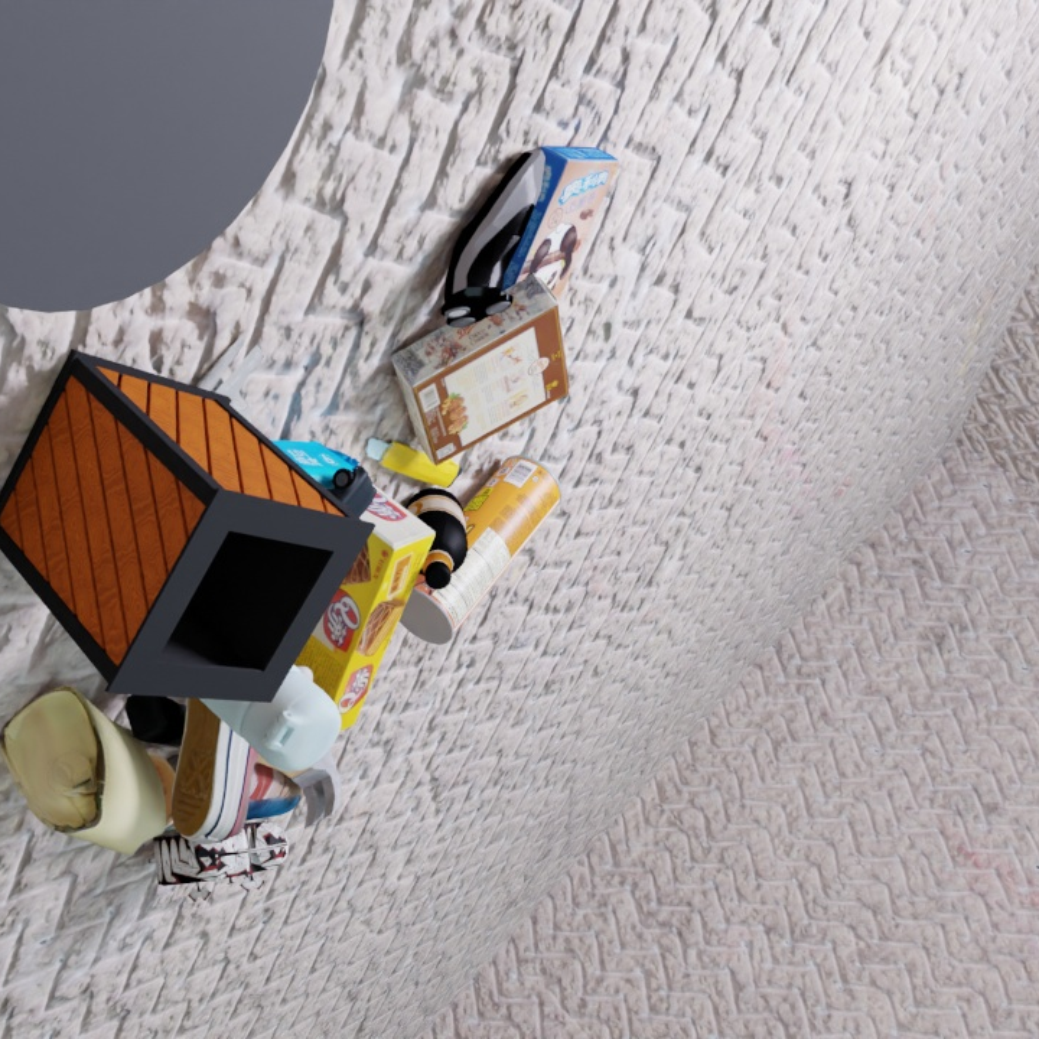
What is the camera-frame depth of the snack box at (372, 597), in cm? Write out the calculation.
Opposite edges: (430, 526), (341, 728)
True size across the line of sight ≈ 19.7 cm
Size in the image = √((430 − 341)² + (728 − 526)²) = 221 px
Focal length ≈ 1320 px
Distance = focal length × true size ÷ size in the image = 1320 × 19.7 ÷ 221 = 117.7 cm
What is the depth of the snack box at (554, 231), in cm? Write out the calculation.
Opposite edges: (600, 149), (557, 298)
True size across the line of sight ≈ 13.6 cm
Size in the image = √((600 − 557)² + (298 − 149)²) = 155 px
Distance = focal length × true size ÷ size in the image = 1320 × 13.6 ÷ 155 = 115.8 cm
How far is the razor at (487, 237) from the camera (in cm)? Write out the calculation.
Opposite edges: (522, 153), (471, 322)
True size across the line of sight ≈ 14.4 cm
Size in the image = √((522 − 471)² + (322 − 153)²) = 177 px
Distance = focal length × true size ÷ size in the image = 1320 × 14.4 ÷ 177 = 107.4 cm
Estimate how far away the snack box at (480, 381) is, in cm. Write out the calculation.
Opposite edges: (407, 411), (561, 328)
True size across the line of sight ≈ 15.4 cm
Size in the image = √((561 − 407)² + (411 − 328)²) = 175 px
Distance = focal length × true size ÷ size in the image = 1320 × 15.4 ÷ 175 = 116.2 cm
